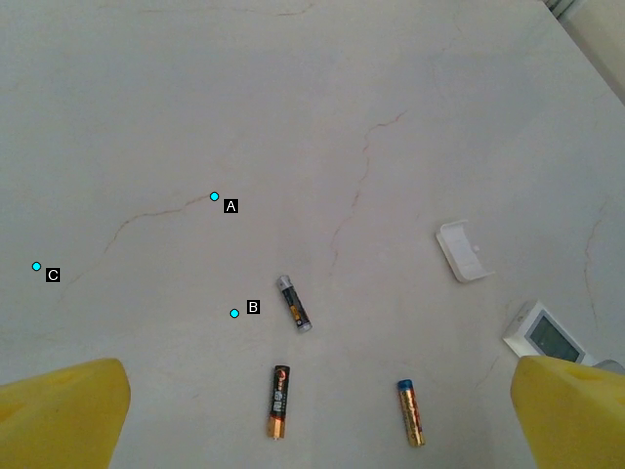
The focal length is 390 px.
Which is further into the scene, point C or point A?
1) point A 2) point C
1) point A
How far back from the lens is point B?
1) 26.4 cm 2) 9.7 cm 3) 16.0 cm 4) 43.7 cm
1) 26.4 cm
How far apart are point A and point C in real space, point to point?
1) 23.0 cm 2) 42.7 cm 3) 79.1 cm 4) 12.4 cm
4) 12.4 cm
